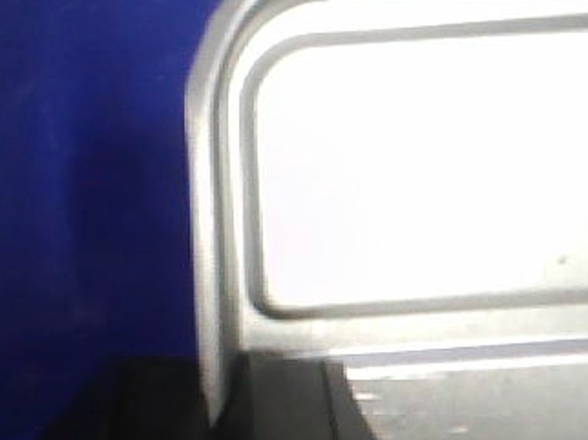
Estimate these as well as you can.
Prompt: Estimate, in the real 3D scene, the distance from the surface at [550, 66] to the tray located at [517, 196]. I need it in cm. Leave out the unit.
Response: 1.8

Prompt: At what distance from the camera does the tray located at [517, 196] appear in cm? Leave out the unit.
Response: 13.2

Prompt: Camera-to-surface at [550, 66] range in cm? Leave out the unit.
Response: 13.0

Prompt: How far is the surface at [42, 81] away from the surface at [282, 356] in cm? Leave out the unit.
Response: 20.1

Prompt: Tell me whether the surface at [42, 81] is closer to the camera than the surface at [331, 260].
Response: No.

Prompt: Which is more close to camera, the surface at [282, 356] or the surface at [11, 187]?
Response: surface at [282, 356]

